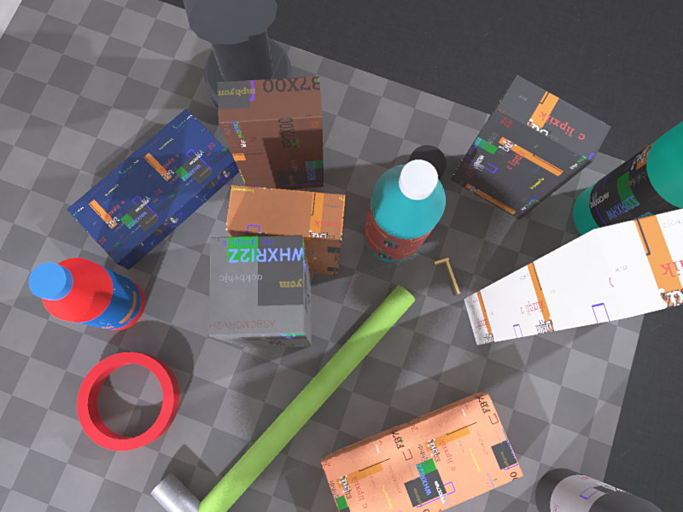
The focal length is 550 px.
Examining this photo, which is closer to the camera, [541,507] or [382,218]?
[382,218]

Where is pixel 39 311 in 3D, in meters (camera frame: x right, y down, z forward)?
(-0.329, 0.061, 0.599)

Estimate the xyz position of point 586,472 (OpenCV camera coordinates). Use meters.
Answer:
(0.258, 0.228, 0.579)

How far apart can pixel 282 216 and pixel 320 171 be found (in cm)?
14.6

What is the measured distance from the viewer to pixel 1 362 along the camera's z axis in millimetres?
587

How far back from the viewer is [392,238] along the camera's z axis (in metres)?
0.519

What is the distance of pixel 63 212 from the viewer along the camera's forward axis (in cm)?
62.3

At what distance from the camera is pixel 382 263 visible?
620 millimetres

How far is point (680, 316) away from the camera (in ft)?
4.140

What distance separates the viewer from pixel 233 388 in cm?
58.7

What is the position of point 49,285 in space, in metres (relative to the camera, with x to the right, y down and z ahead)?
(-0.239, 0.024, 0.448)

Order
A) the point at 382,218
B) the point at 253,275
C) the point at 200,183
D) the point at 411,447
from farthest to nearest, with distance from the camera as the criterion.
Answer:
the point at 200,183 > the point at 411,447 > the point at 382,218 > the point at 253,275

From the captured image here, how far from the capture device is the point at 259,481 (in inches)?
22.39

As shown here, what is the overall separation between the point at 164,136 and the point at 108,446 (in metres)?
0.330

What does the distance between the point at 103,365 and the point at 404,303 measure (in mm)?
319

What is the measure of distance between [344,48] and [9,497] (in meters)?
1.179

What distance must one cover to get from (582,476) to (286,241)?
0.373 meters

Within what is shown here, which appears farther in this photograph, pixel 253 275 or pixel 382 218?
pixel 382 218

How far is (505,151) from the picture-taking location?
520 millimetres

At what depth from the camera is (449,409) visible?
55.5cm

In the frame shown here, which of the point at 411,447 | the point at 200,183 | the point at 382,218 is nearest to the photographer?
the point at 382,218

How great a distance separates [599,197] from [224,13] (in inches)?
16.22
